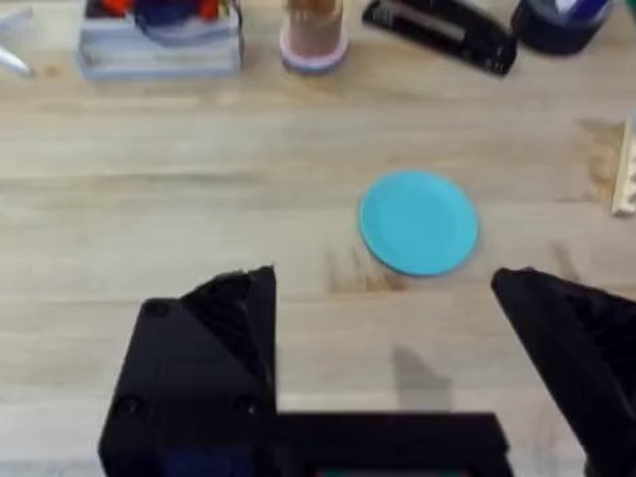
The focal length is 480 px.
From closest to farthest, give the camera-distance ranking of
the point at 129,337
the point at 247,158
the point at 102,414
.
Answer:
the point at 102,414 → the point at 129,337 → the point at 247,158

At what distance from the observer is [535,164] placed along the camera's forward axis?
0.53 metres

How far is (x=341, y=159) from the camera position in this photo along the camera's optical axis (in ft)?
1.70

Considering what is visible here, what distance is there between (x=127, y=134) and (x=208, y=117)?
0.09 m

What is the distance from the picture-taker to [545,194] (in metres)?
0.52

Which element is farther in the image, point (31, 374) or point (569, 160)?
point (569, 160)

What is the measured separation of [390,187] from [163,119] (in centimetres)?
25.8

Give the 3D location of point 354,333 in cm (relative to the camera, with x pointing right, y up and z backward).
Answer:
(3.3, -8.7, -44.5)

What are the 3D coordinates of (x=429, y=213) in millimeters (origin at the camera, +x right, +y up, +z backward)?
(111, 24, -495)

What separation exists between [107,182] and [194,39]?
186 mm

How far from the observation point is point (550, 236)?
0.50 m

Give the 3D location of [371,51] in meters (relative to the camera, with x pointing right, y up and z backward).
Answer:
(0.063, 0.223, -0.584)

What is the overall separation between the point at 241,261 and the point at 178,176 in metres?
0.12

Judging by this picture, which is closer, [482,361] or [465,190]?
[482,361]

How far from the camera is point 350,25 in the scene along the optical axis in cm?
60.0

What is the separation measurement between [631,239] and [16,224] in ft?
2.01

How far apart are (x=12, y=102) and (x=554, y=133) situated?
605 mm

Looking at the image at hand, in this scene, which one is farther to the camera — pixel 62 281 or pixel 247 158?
pixel 247 158

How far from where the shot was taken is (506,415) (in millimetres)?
428

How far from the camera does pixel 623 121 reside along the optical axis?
562 millimetres

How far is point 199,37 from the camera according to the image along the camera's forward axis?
1.733 ft

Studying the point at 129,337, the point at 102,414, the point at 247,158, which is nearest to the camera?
the point at 102,414

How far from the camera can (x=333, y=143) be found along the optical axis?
526 mm
